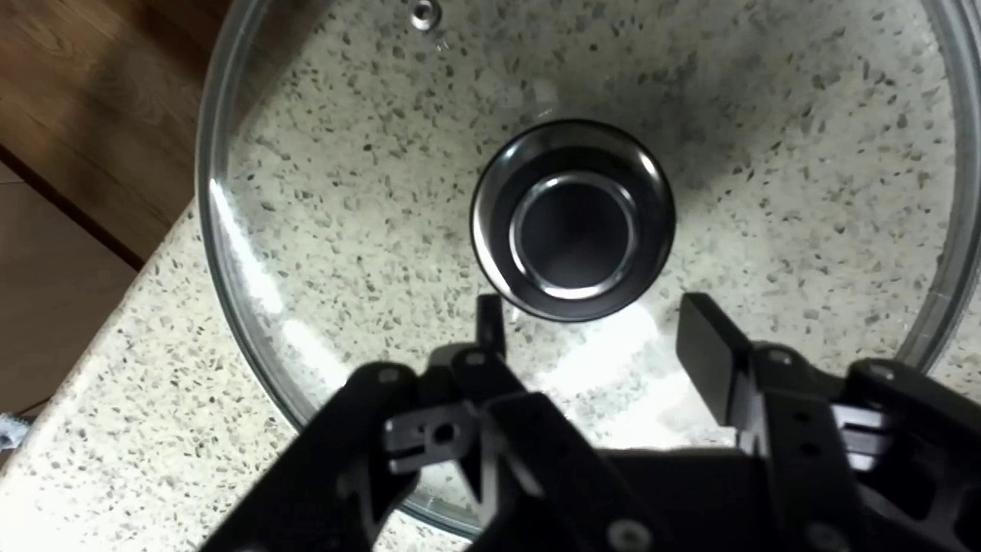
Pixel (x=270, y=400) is 0.0 cm above the work surface.
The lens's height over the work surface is 20.4 cm.
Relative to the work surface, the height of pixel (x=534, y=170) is 5.4 cm.
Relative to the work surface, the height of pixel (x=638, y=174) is 5.1 cm.
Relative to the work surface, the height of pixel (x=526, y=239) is 5.4 cm.
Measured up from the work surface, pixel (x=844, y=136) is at 0.0 cm.
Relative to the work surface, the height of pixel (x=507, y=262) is 5.1 cm.
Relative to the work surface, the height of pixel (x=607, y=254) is 5.4 cm.
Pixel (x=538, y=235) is 5.4 cm above the work surface.
